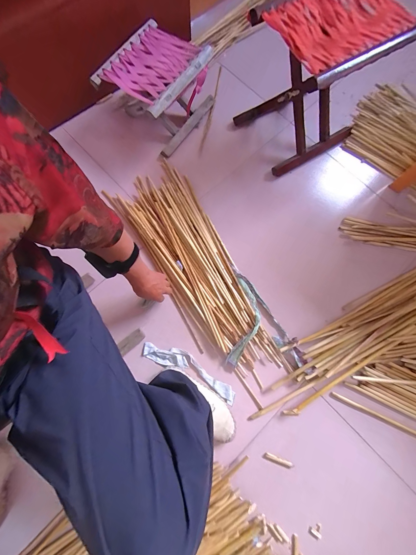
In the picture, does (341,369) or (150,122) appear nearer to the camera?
(341,369)

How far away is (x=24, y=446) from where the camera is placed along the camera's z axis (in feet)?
0.844

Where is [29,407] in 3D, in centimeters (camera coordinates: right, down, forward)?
(-19.5, 14.1, 25.2)

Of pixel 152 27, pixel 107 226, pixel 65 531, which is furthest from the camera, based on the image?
pixel 152 27

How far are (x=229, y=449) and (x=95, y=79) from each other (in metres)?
1.054

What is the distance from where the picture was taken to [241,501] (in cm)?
54.2

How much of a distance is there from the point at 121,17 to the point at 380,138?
0.892 metres

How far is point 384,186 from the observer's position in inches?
29.42

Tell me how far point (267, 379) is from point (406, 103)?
3.294 feet

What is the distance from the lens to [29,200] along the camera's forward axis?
175mm

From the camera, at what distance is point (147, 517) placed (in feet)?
0.657

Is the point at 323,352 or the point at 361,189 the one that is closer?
the point at 323,352

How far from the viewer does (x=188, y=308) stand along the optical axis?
659mm

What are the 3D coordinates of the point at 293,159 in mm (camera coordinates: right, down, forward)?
(280, -386, 757)

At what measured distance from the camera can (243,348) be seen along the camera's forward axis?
618mm

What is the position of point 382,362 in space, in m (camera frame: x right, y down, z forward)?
(0.465, 0.227, 0.617)

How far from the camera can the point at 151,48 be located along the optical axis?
0.670 meters

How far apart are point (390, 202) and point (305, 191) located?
0.260 meters

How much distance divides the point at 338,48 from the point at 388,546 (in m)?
1.118

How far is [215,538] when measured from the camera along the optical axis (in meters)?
0.518

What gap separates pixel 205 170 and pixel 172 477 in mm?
785

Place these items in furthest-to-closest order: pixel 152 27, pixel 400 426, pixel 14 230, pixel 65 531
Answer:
pixel 152 27 → pixel 400 426 → pixel 65 531 → pixel 14 230

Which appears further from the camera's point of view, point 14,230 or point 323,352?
point 323,352
